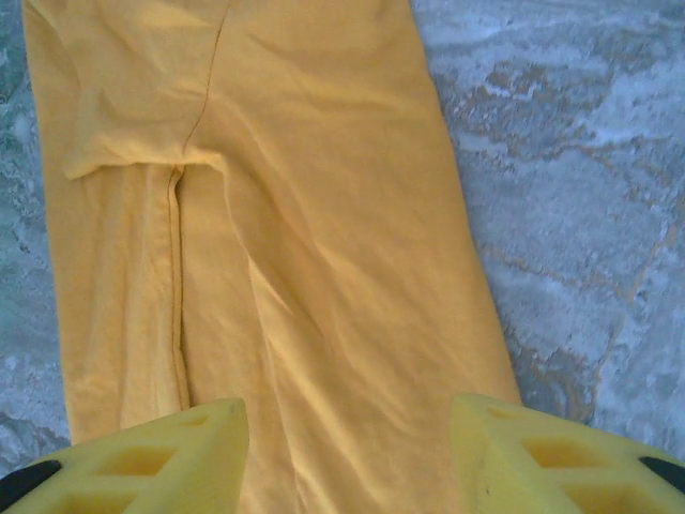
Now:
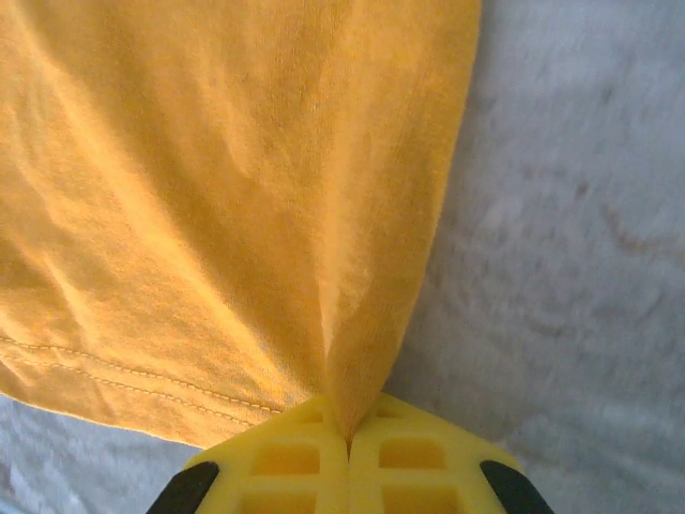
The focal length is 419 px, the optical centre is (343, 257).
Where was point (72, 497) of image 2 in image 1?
out of view
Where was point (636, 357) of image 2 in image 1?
out of view
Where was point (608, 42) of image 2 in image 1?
out of view
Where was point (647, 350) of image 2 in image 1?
out of view
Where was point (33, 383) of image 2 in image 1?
out of view
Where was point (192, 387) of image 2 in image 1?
out of view
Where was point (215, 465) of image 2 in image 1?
on the gripper
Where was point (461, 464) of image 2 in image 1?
on the gripper
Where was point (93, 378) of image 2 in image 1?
out of view
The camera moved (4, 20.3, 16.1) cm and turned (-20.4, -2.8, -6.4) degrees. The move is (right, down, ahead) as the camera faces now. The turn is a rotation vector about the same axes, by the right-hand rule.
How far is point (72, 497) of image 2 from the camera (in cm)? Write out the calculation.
In image 1: out of view, so can't triangulate
Estimated depth ≈ 16.3 cm
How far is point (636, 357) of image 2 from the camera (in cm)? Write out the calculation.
In image 1: out of view, so can't triangulate
Estimated depth ≈ 7.2 cm
